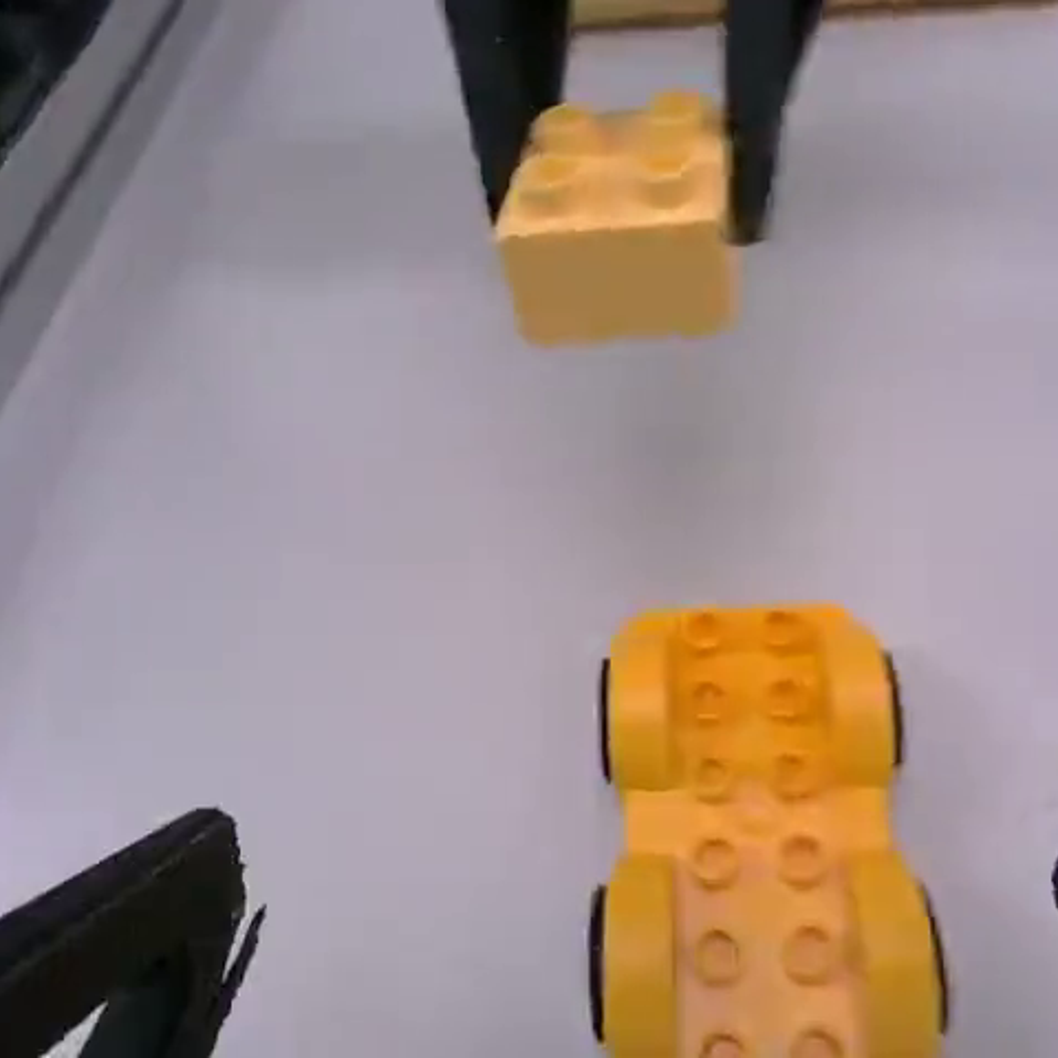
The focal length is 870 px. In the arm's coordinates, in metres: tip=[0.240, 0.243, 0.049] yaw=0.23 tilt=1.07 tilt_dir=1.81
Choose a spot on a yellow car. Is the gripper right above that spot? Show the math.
Yellow car: pixel (761, 926)
Spot straight below the gripper: (667, 949)
Gap right in the picture ≈ 0.016 m
Gap up in the picture ≈ 0.006 m
Picture right, in the arm's axes = (cos(yaw), sin(yaw)) = (cos(0.23), sin(0.23)) = (0.974, 0.228)
Picture up, in the arm's axes = (-sin(yaw), cos(yaw)) = (-0.228, 0.974)
Move = gap right × picture right + gap up × picture up = 0.016 × (0.974, 0.228) + 0.006 × (-0.228, 0.974) = (0.014, 0.009) m
Target = tip + move = (0.240, 0.243) + (0.014, 0.009) = (0.254, 0.252) m
Distance to move = √(0.014² + 0.009²) = 0.017 m
Lined up (within 0.02 m)? 0.017 < 0.02, so yes
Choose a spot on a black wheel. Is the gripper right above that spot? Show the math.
Black wheel: pixel (605, 682)
Spot straight below the gripper: (667, 949)
Gap right in the picture ≈ -0.012 m
Gap up in the picture ≈ 0.053 m
Picture right, in the arm's axes = (cos(yaw), sin(yaw)) = (cos(0.23), sin(0.23)) = (0.974, 0.228)
Picture up, in the arm's axes = (-sin(yaw), cos(yaw)) = (-0.228, 0.974)
Move = gap right × picture right + gap up × picture up = -0.012 × (0.974, 0.228) + 0.053 × (-0.228, 0.974) = (-0.024, 0.049) m
Target = tip + move = (0.240, 0.243) + (-0.024, 0.049) = (0.216, 0.292) m
Distance to move = √((-0.024)² + 0.049²) = 0.055 m
Lined up (within 0.02 m)? 0.055 ≥ 0.02, so no
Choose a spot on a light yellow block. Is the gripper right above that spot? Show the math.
Light yellow block: pixel (613, 219)
Spot straight below the gripper: (667, 949)
Gap right in the picture ≈ -0.004 m
Gap up in the picture ≈ 0.075 m
Picture right, in the arm's axes = (cos(yaw), sin(yaw)) = (cos(0.23), sin(0.23)) = (0.974, 0.228)
Picture up, in the arm's axes = (-sin(yaw), cos(yaw)) = (-0.228, 0.974)
Move = gap right × picture right + gap up × picture up = -0.004 × (0.974, 0.228) + 0.075 × (-0.228, 0.974) = (-0.021, 0.072) m
Target = tip + move = (0.240, 0.243) + (-0.021, 0.072) = (0.219, 0.315) m
Distance to move = √((-0.021)² + 0.072²) = 0.075 m
Lined up (within 0.02 m)? 0.075 ≥ 0.02, so no
